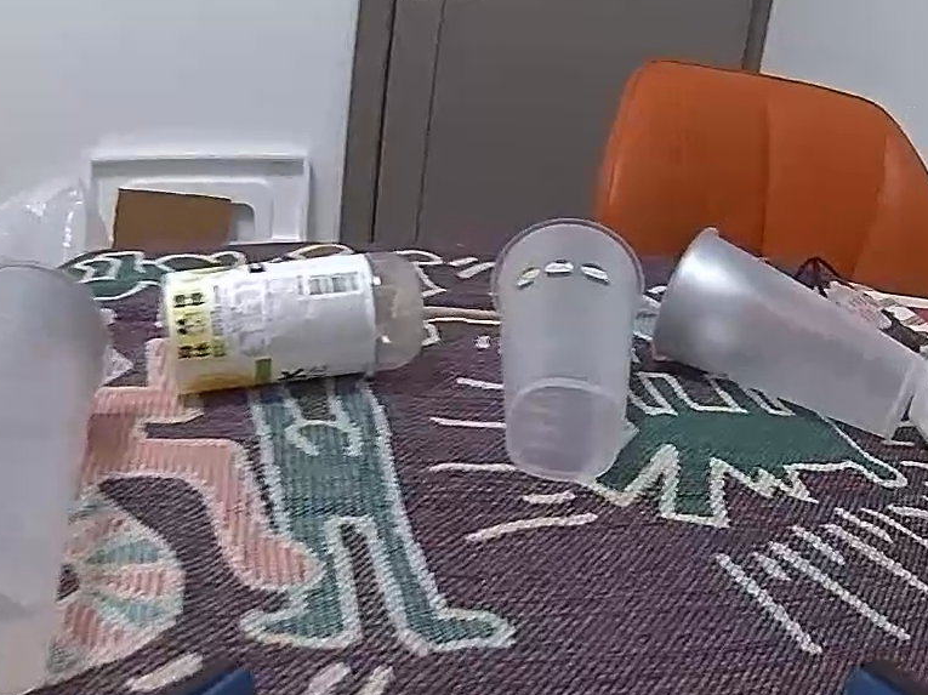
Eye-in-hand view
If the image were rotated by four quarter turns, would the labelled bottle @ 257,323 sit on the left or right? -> Left
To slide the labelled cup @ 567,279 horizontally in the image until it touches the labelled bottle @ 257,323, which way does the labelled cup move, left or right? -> Left
